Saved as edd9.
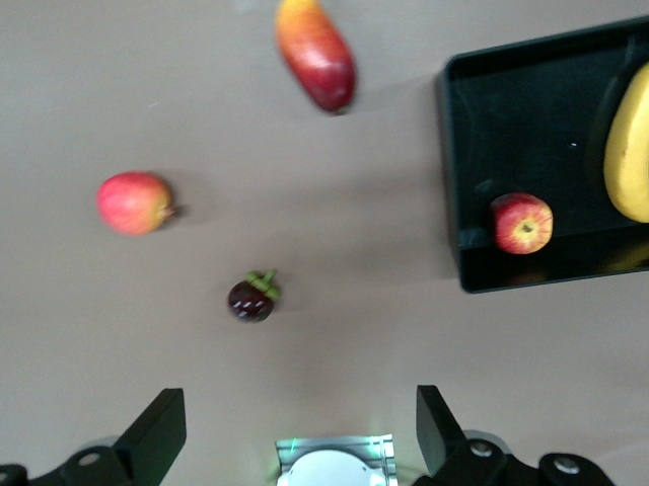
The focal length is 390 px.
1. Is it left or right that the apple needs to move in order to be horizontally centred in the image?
left
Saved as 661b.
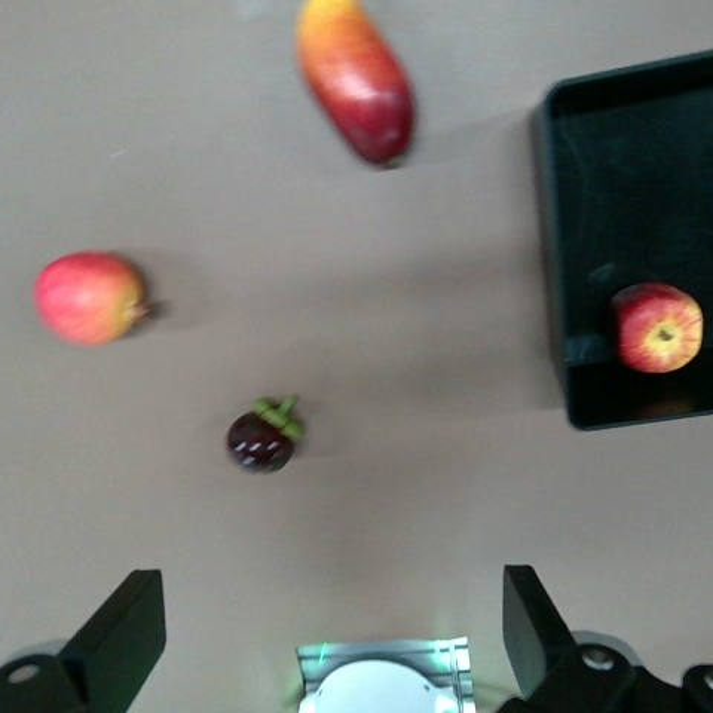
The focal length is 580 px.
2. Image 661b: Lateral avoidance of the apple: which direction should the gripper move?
left
